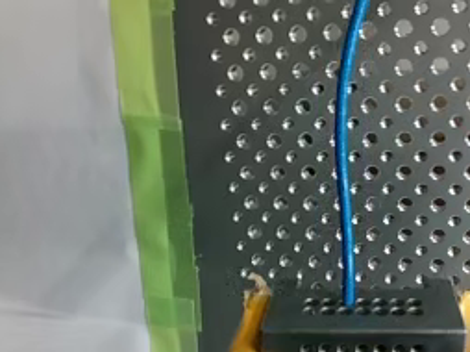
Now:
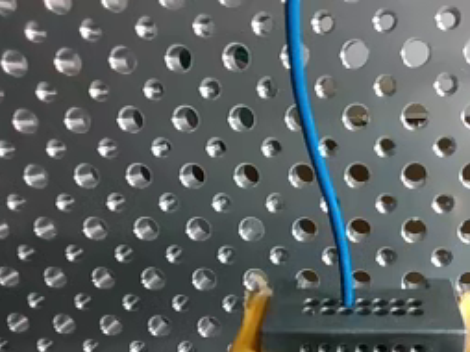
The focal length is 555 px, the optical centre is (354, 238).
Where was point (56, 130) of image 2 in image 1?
[295, 178]
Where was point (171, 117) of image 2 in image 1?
[362, 171]
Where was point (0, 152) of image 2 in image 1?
[260, 189]
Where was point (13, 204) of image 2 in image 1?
[265, 218]
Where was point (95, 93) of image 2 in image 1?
[319, 157]
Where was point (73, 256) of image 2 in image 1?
[298, 248]
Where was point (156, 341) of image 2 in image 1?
hidden
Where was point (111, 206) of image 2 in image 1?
[323, 220]
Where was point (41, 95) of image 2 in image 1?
[287, 158]
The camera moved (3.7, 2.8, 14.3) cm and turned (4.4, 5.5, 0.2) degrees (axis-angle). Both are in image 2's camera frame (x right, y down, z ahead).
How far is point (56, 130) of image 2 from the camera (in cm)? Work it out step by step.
Match in image 1: (295, 178)
Lens distortion: small
Without the rotation = (295, 178) rotated by (-4.4, -5.5, -0.2) degrees = (241, 221)
Disparity in x = 241 - 56 = 185 px
Pixels from centre = 241 - 354 = -113 px
Depth = (focal length * move right - pixels from centre * move ahead) / disparity = (555 * 3.7 - (-113) * 14.3) / 185 = (2053.5 - (-1615.9)) / 185 = 3669.4 / 185 = 19.8 cm
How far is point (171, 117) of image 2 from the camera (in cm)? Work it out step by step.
Match in image 1: (362, 171)
Lens distortion: small
Without the rotation = (362, 171) rotated by (-4.4, -5.5, -0.2) degrees = (309, 214)
Disparity in x = 309 - 171 = 138 px
Pixels from centre = 309 - 354 = -45 px
Depth = (focal length * move right - pixels from centre * move ahead) / disparity = (555 * 3.7 - (-45) * 14.3) / 138 = (2053.5 - (-643.5)) / 138 = 2697 / 138 = 19.5 cm
